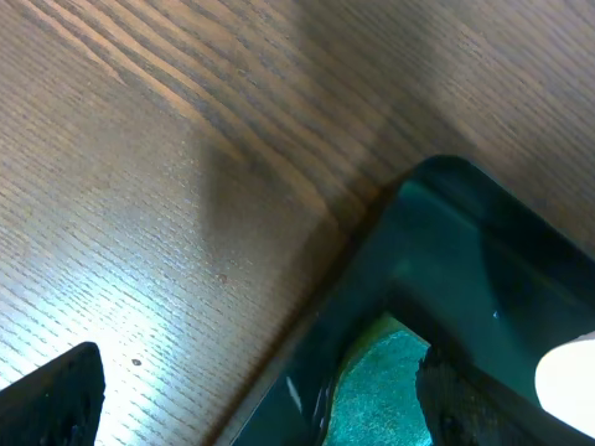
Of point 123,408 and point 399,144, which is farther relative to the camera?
point 399,144

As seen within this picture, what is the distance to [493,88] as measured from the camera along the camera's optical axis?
0.245 m

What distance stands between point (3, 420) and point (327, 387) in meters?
0.186

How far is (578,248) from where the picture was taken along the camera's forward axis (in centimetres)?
25.4

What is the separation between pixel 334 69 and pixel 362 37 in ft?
0.082

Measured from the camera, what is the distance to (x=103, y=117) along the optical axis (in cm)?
19.7

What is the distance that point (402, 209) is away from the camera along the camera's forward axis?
230mm

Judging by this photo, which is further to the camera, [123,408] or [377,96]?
[377,96]

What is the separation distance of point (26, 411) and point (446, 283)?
218mm

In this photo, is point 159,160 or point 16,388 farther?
point 159,160

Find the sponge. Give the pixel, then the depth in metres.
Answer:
(377, 384), 0.199 metres

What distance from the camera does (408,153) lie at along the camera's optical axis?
0.234m

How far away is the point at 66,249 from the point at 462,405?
0.189 meters

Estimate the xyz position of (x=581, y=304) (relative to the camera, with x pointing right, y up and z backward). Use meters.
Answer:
(0.170, -0.049, -0.256)

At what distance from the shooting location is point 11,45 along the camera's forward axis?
0.613 ft

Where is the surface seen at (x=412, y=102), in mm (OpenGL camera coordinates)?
(64, 68, -234)

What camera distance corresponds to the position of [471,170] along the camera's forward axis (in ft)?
0.786

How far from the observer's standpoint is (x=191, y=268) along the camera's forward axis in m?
0.208
